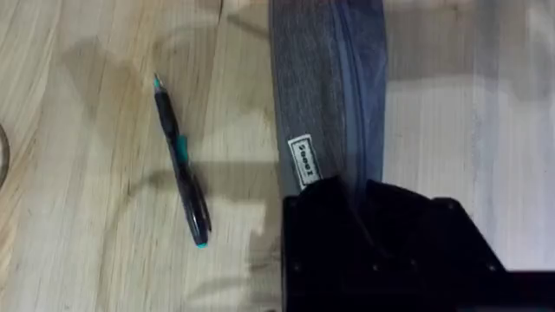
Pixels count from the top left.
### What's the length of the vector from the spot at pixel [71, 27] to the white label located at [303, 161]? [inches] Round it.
9 in.

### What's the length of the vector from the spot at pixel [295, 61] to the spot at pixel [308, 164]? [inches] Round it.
3 in.

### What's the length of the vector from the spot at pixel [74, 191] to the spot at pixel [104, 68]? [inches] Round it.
4 in.

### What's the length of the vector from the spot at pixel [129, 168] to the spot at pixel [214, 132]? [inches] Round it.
3 in.

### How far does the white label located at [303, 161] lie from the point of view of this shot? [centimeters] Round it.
21 cm.

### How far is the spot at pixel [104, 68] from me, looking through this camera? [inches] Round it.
11 in.

